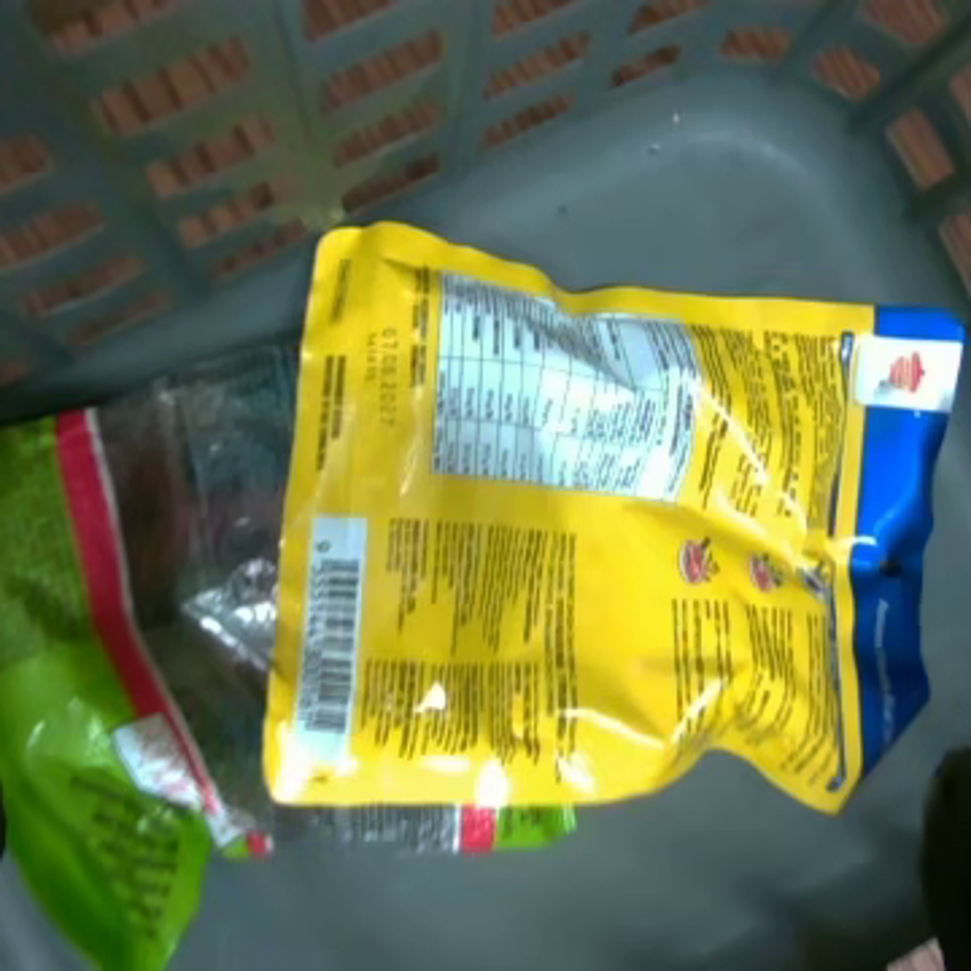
[request] If the image were flipped top-to-bottom, would the packet located at 613,503 lie to the right or left of the barcode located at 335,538?
[reply] right
[request] If someone named the wrong side of the barcode for the packet located at 613,503 from the camera's view, which side would the error say: left or right?
[reply] left
